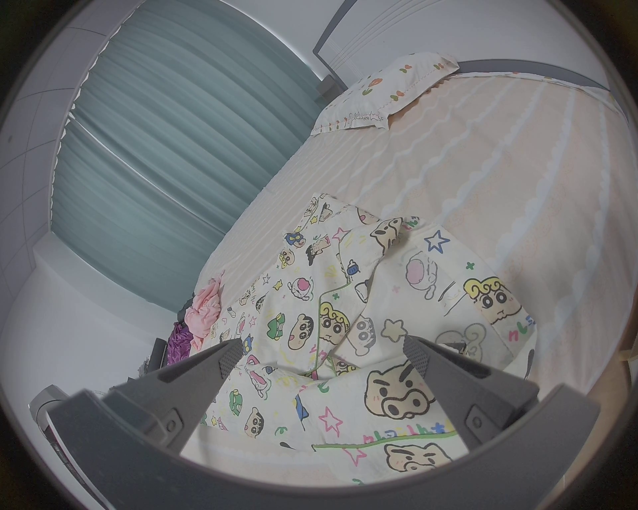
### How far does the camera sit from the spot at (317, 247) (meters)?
From the viewpoint of this photo, the spot at (317, 247) is 0.285 m away.

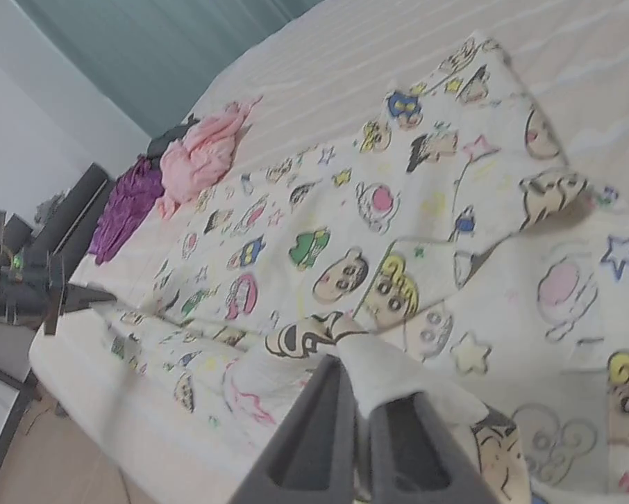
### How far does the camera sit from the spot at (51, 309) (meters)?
From the viewpoint of this photo, the spot at (51, 309) is 0.388 m away.

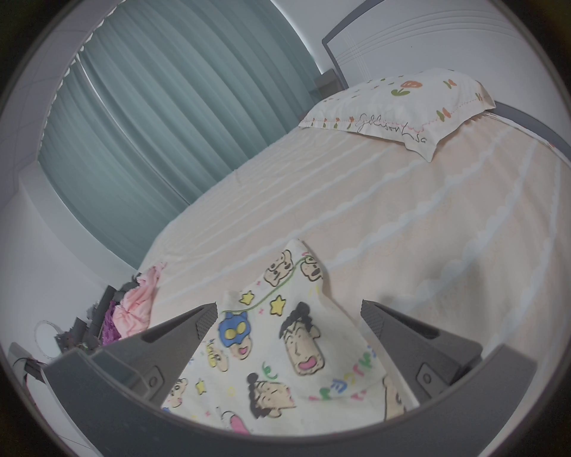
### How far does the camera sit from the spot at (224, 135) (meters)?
From the viewpoint of this photo, the spot at (224, 135) is 1.105 m away.

